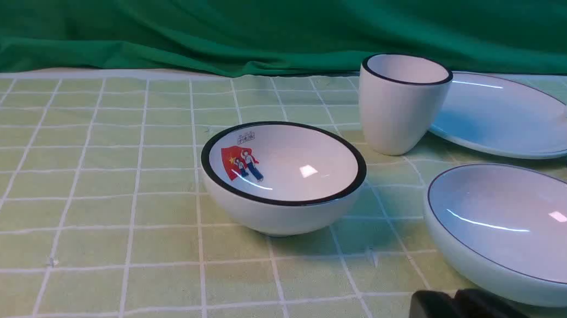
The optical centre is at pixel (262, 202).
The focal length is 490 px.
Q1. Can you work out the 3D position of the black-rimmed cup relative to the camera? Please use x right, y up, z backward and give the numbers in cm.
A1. [11.7, 8.0, -40.4]

